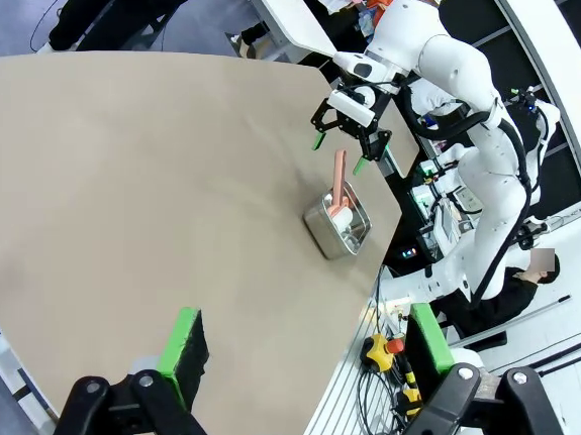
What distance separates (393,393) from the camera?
96.5 centimetres

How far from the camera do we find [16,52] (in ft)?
3.755

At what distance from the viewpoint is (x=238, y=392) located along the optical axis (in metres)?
0.398

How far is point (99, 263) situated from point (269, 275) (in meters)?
0.265

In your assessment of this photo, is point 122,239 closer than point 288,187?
Yes

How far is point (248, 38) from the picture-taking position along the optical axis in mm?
2998

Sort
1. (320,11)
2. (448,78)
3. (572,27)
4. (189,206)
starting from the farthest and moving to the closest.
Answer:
(572,27) > (320,11) > (448,78) > (189,206)

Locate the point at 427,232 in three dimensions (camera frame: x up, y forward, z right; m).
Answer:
(-0.097, 2.198, 0.864)

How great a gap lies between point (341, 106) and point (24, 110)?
17.45 inches

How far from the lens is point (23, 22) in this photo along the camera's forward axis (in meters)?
1.199

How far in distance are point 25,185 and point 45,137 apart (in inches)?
2.52

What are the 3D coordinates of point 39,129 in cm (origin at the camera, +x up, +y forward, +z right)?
(9.3, 32.1, -26.9)

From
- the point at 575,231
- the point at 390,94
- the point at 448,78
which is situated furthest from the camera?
the point at 575,231

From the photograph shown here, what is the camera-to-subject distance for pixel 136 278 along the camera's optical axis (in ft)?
1.183

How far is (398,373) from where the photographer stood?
1.009m

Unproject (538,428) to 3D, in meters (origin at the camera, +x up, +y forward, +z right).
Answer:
(-0.055, 0.068, 0.063)

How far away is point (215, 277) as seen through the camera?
0.452 meters

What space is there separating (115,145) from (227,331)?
26.3 centimetres

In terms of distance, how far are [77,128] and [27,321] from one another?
0.734 ft

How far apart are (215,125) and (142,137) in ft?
0.538

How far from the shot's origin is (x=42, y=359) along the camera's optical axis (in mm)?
244

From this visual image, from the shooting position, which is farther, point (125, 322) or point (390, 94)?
point (390, 94)
